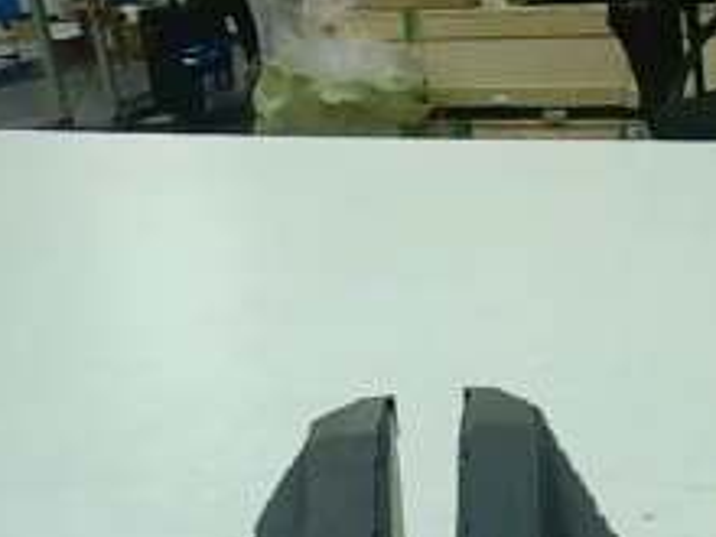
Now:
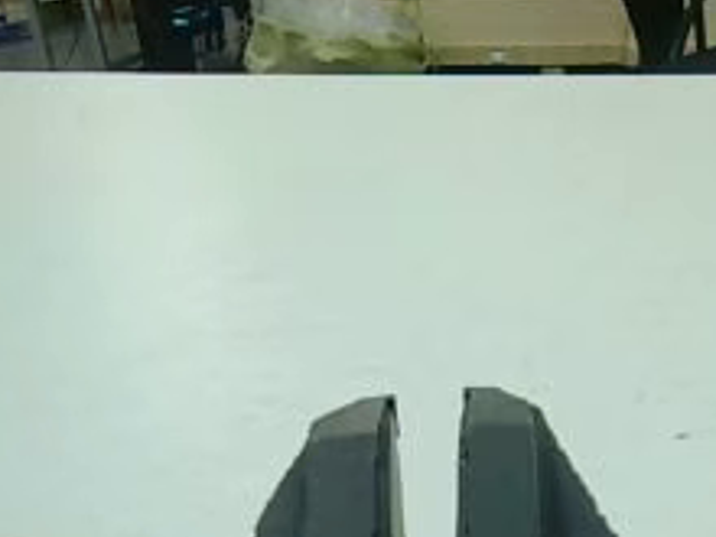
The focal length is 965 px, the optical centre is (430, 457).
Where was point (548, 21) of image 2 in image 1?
[550, 64]
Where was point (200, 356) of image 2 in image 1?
[201, 429]
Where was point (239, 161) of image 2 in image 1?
[243, 226]
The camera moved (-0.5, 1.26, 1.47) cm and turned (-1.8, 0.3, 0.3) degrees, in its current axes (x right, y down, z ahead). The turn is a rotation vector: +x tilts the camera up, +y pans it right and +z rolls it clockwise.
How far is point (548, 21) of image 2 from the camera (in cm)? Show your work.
Match in image 1: (550, 64)
Lens distortion: small
Corrected for the turn = (550, 64) rotated by (1.8, -0.3, -0.3) degrees = (544, 28)
Shift in y = 28 − 21 = 7 px, too small to triangulate
Depth ≈ 236.4 cm
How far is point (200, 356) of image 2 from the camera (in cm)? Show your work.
Match in image 1: (201, 429)
Lens distortion: small
Corrected for the turn = (201, 429) rotated by (1.8, -0.3, -0.3) degrees = (195, 400)
Shift in y = 400 − 356 = 44 px
Pixels from centre = 400 − 457 = -57 px
Depth = (focal length × move down − pixels from centre × move ahead) / shift = (965 × 1.26 − (-57) × 1.47) / 44 = (1215.9 − (-83.79)) / 44 = 1299.69 / 44 = 29.5 cm
